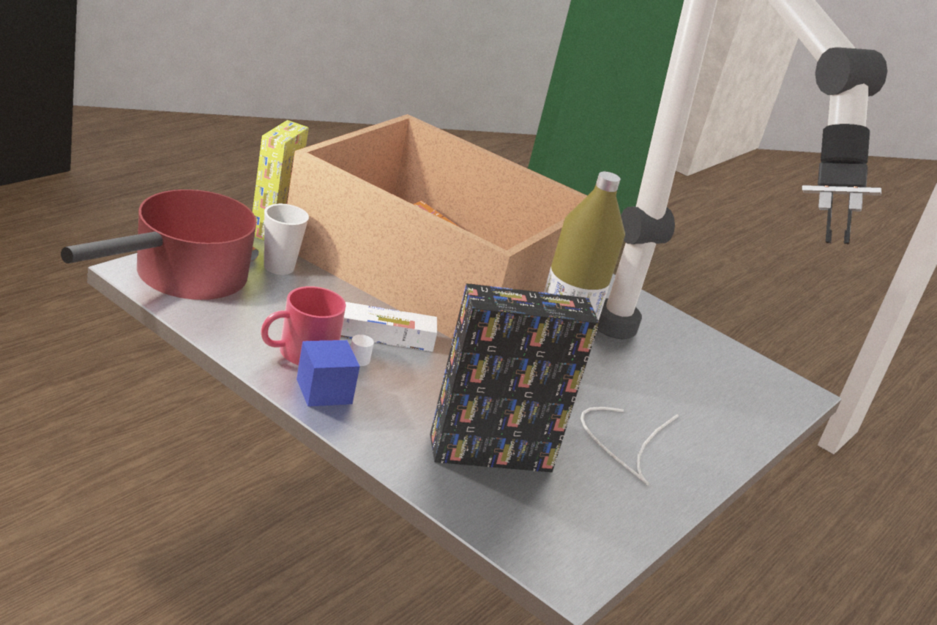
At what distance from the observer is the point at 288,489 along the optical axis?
7.861ft

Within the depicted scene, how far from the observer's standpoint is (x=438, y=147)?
1.983 m

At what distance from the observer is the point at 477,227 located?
6.541ft

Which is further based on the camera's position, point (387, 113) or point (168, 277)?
point (387, 113)

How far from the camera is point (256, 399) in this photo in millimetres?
1522

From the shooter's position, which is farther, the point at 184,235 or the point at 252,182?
the point at 252,182

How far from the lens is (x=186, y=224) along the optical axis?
1.783 meters

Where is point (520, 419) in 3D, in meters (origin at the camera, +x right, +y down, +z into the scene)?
(0.066, 0.135, 1.444)

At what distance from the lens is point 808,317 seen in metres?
3.600

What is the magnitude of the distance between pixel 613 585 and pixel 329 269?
73.1 cm

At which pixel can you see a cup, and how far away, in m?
(283,237), 1.744 m

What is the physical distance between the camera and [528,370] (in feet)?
4.612

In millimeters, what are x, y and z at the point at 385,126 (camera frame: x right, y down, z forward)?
(-141, -315, 1943)

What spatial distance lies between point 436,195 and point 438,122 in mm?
2339

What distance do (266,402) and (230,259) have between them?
26.2 centimetres

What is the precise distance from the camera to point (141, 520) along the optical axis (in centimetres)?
223.0

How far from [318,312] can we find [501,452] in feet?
1.156

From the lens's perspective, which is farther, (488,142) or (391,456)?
(488,142)

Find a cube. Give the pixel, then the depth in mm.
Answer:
(327,372), 1490 mm
